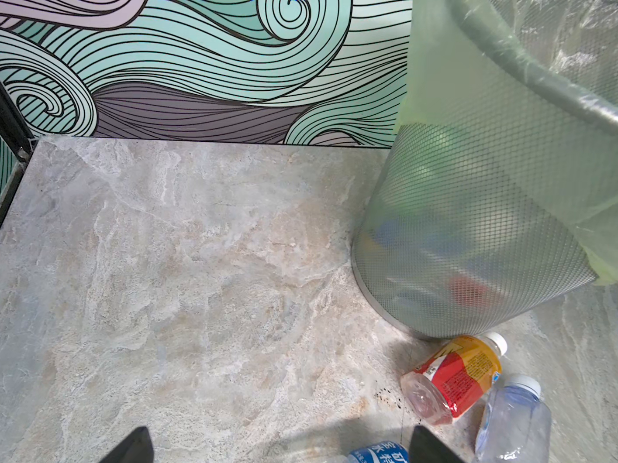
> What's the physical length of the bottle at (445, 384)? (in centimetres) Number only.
13.9
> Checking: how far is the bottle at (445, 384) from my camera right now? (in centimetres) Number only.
30.1
